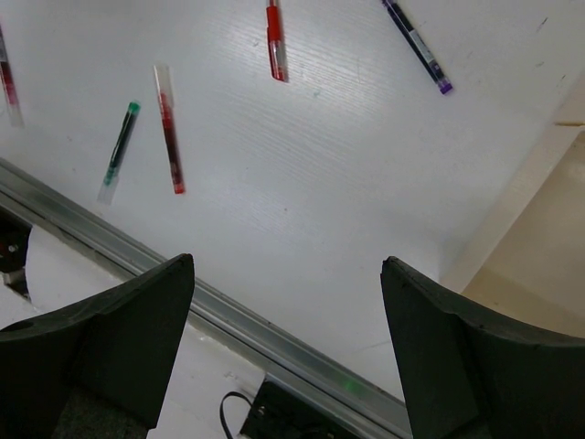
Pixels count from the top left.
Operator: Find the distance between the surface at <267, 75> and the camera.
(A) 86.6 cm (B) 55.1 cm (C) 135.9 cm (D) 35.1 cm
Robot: D
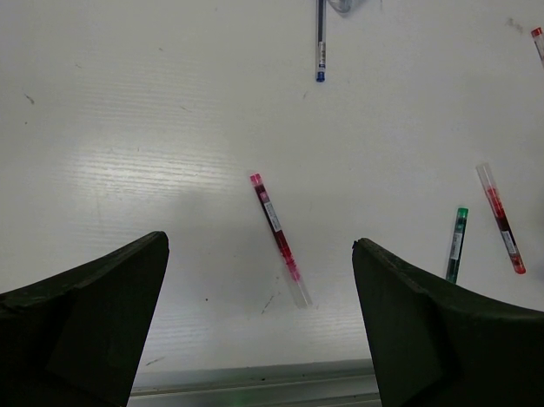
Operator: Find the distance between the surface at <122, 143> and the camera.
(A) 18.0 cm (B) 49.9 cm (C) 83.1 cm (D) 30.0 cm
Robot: D
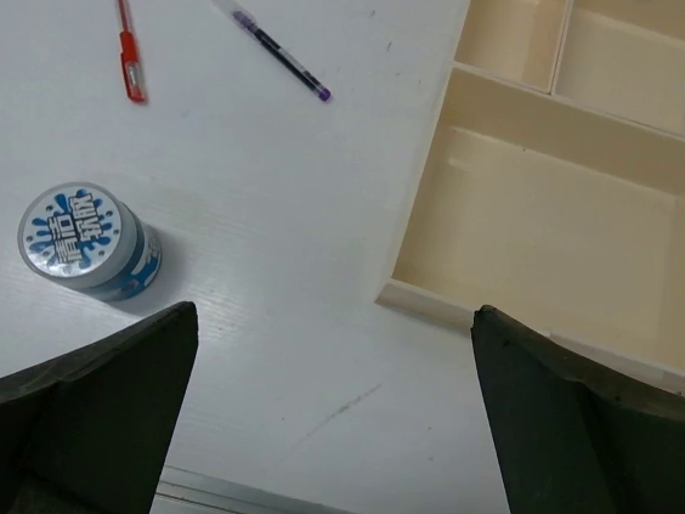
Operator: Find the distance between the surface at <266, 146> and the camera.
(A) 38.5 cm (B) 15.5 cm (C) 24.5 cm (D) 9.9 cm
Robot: A
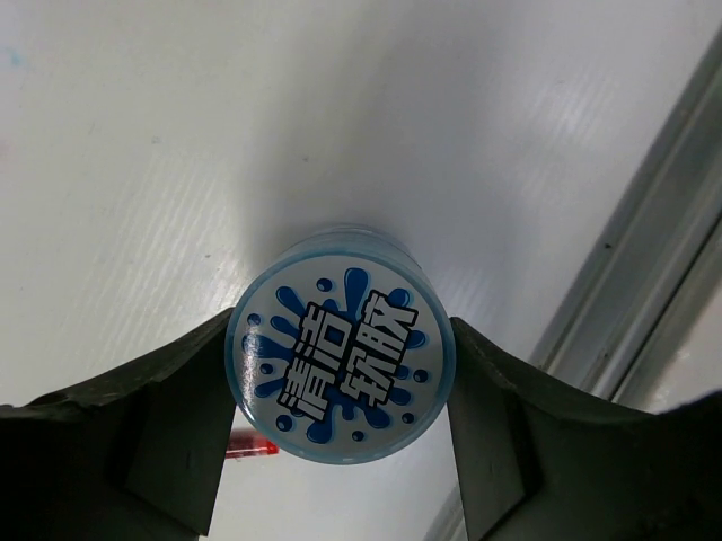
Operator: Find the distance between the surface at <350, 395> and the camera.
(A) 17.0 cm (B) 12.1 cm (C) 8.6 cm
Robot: B
